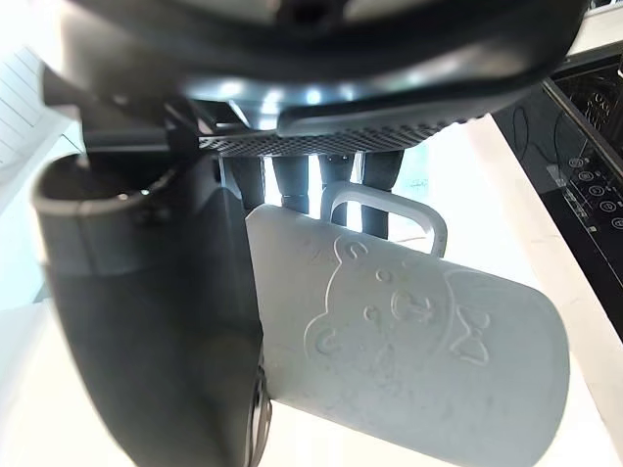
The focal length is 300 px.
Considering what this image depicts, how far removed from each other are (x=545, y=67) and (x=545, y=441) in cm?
8.2

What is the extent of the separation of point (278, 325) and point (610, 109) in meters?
0.562

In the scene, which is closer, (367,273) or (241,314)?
(241,314)

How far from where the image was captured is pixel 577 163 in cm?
35.8

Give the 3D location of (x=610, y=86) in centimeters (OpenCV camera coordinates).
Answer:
(43.8, -21.6, 41.7)

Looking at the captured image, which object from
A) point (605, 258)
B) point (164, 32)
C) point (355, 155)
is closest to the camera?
point (164, 32)

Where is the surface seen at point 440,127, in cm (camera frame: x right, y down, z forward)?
(2.6, -2.2, 6.0)

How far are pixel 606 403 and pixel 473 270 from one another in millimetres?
228

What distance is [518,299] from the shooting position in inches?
3.27

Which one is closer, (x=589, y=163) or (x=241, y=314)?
(x=241, y=314)

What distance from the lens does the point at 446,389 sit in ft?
0.239

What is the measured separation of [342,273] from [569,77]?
1.935 ft

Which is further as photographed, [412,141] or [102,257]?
[412,141]

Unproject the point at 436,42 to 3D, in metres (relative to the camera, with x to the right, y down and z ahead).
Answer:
(0.018, -0.027, 0.042)

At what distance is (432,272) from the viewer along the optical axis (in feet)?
0.285

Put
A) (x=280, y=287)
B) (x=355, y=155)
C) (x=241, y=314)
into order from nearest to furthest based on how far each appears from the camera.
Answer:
(x=241, y=314), (x=280, y=287), (x=355, y=155)

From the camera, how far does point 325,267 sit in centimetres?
8.8

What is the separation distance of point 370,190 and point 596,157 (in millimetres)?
413

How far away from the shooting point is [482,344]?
0.249 feet

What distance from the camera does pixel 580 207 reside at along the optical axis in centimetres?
32.3

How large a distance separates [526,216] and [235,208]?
343 mm

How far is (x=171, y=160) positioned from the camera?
0.160 feet

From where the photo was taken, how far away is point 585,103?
1.350ft
